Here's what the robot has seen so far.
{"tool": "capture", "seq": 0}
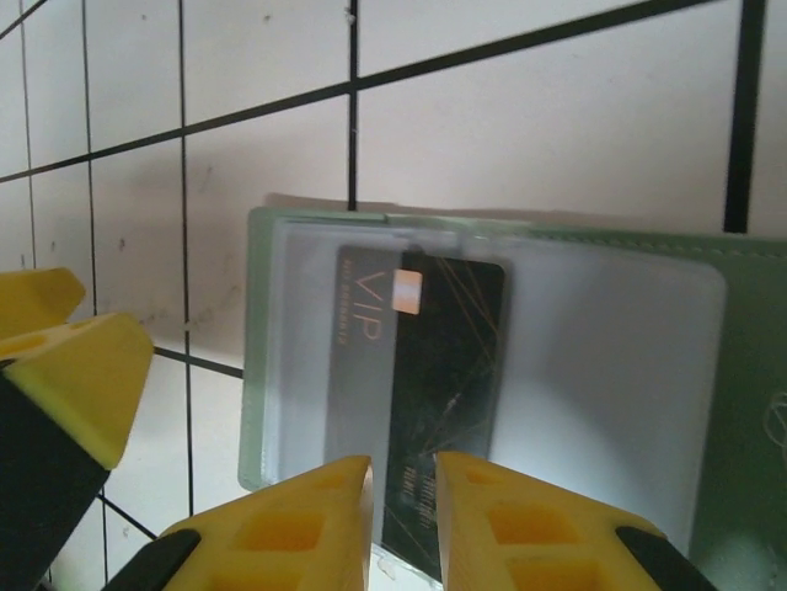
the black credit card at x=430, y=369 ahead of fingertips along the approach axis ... 4 centimetres
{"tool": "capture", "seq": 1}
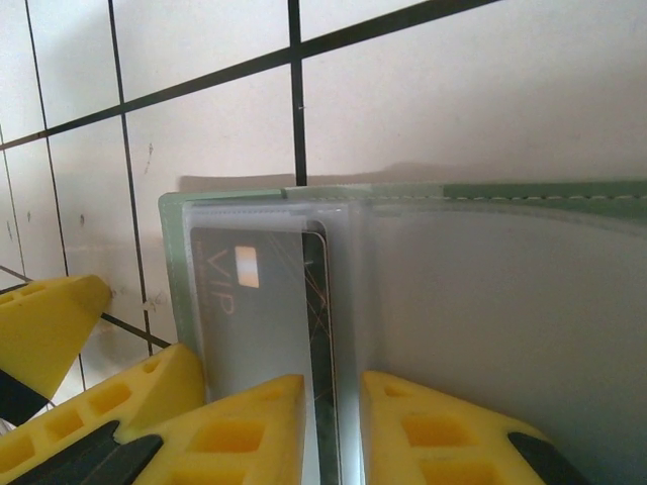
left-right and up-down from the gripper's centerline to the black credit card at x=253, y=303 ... 2 centimetres left, 1 centimetre up
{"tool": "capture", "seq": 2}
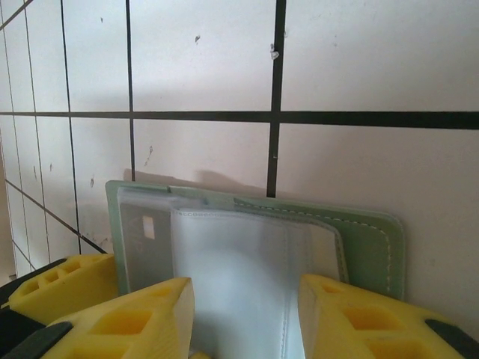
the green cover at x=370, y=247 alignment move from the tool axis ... 4 centimetres right, 2 centimetres up
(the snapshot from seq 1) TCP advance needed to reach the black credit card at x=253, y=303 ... 3 centimetres
